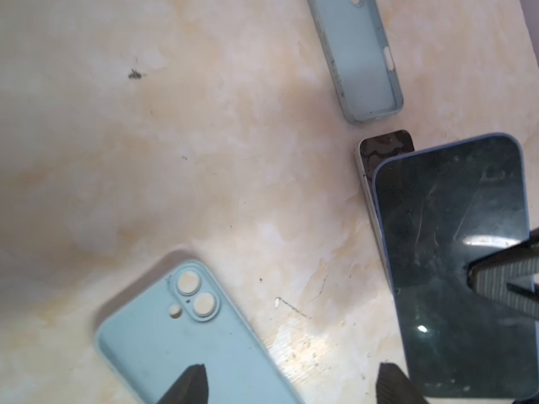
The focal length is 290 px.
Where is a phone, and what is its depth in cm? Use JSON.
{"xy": [449, 192], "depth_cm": 15.5}
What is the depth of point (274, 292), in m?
0.222
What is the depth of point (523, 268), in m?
0.147
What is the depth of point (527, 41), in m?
0.453
